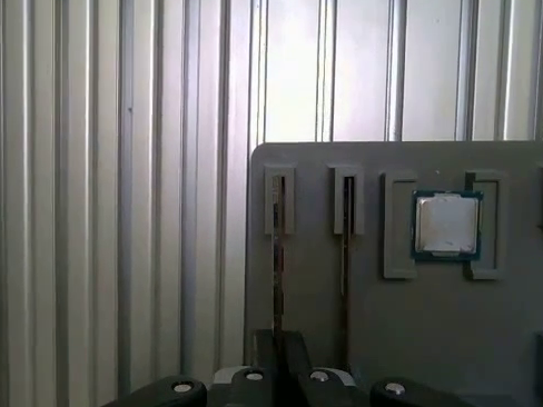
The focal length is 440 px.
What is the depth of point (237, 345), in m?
0.264
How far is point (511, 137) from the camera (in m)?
0.244
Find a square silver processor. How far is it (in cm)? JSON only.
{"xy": [446, 215], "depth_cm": 23.2}
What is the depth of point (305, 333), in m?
0.253
